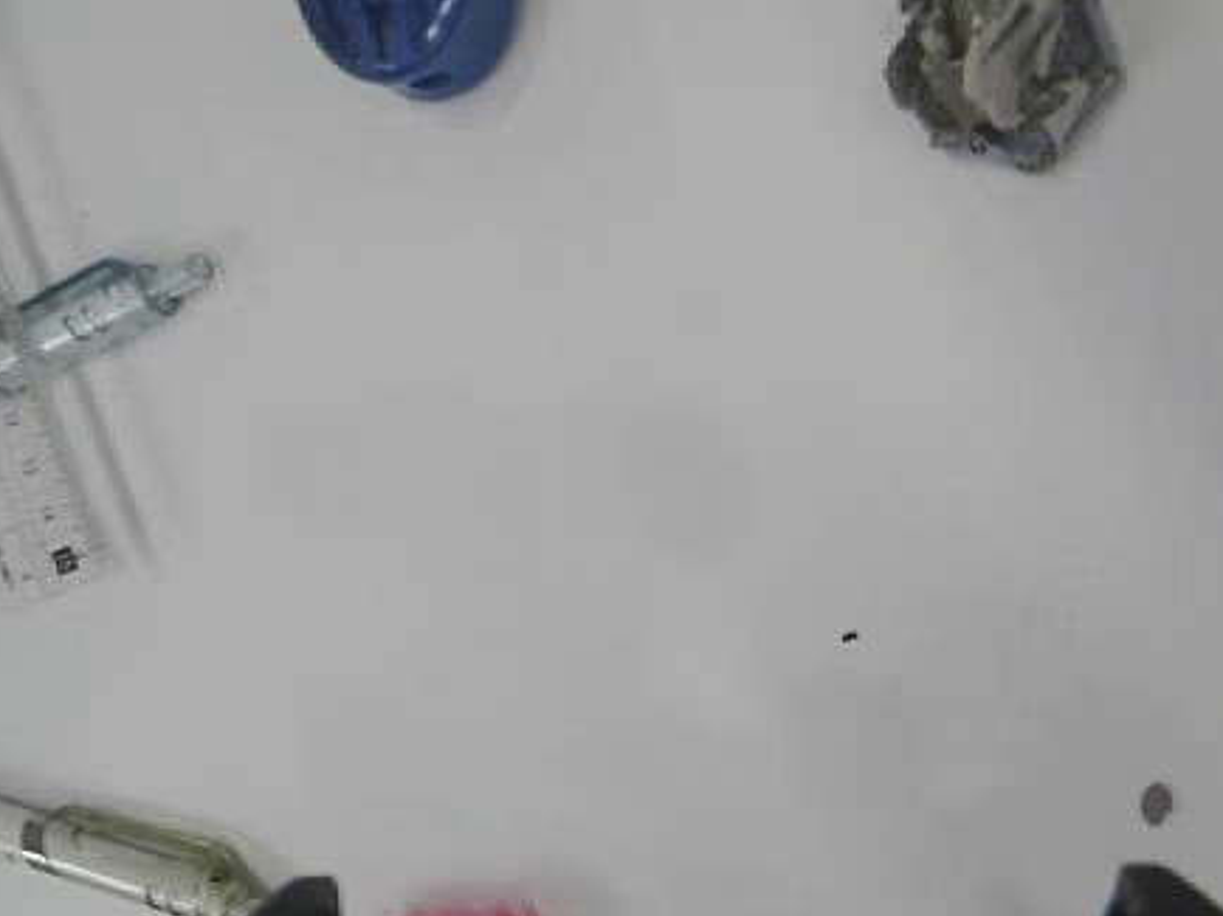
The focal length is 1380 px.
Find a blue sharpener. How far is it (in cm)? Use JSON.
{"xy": [424, 46], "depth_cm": 23.7}
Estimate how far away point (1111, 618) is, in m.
0.233
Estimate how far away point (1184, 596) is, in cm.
22.9
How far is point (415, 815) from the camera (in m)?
0.280
